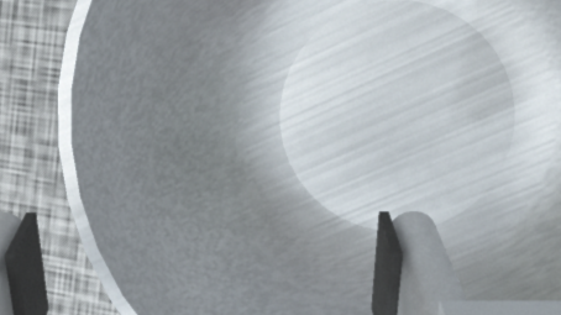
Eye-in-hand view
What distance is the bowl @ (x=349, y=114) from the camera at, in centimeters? The bowl @ (x=349, y=114) sits about 19.8 centimeters away.
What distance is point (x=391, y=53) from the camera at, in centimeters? Point (x=391, y=53) sits about 19.5 centimeters away.
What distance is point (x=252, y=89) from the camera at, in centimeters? Point (x=252, y=89) sits about 20.2 centimeters away.
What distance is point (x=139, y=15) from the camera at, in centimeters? Point (x=139, y=15) sits about 17.9 centimeters away.
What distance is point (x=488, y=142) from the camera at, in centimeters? Point (x=488, y=142) sits about 19.3 centimeters away.
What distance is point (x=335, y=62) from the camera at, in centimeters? Point (x=335, y=62) sits about 19.8 centimeters away.
